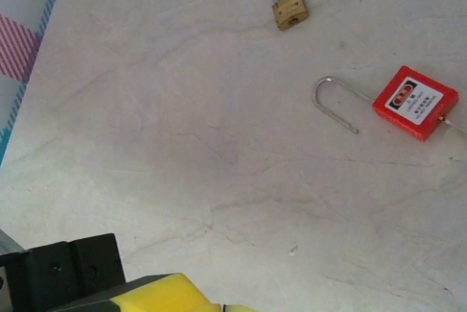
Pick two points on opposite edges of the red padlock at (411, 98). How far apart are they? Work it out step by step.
Actual size ≈ 4.6 cm
Opposite edges: (406, 131), (416, 71)
Apparent size = √((416 − 406)² + (131 − 71)²) = 61 px
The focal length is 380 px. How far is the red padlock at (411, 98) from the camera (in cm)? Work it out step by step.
Distance from the camera = focal length × actual size ÷ apparent size = 380 × 4.6 ÷ 61 = 28.7 cm
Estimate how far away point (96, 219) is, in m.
0.472
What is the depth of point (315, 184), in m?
0.329
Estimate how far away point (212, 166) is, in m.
0.390
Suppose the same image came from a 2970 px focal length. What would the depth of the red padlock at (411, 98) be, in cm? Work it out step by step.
Distance from the camera = focal length × actual size ÷ apparent size = 2970 × 4.6 ÷ 61 = 224.0 cm
